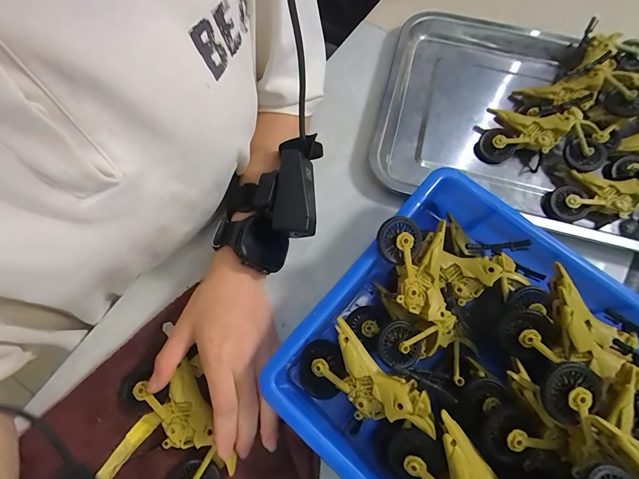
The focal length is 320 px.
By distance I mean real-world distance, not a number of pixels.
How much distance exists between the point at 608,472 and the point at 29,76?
354mm

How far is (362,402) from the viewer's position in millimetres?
246

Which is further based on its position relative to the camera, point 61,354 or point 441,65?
point 441,65

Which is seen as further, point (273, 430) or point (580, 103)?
point (580, 103)

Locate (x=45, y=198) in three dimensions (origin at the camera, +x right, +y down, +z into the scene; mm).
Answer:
(-138, -21, 163)

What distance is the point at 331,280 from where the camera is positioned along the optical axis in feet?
1.051

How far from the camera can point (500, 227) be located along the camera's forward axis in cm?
28.7

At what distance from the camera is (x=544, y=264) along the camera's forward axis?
286mm

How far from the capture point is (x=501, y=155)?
14.04 inches

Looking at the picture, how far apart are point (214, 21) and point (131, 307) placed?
25.9cm

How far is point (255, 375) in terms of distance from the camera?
260 mm

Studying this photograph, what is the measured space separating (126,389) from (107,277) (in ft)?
0.335

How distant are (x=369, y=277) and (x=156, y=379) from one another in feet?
0.663

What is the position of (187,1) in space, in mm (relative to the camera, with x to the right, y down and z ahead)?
(-71, -128, 174)

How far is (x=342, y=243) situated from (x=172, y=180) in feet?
0.569

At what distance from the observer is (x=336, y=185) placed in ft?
1.160

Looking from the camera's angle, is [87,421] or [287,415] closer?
[287,415]

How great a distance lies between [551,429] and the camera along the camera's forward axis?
0.213 meters

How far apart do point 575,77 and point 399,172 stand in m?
0.228

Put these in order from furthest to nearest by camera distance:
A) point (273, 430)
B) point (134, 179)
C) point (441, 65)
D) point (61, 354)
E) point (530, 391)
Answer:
point (441, 65) → point (61, 354) → point (273, 430) → point (530, 391) → point (134, 179)

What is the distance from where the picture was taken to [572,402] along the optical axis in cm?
20.4

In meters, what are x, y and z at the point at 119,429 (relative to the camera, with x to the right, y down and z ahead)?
(-0.165, 0.157, 0.266)

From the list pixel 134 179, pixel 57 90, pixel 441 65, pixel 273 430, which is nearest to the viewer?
pixel 57 90
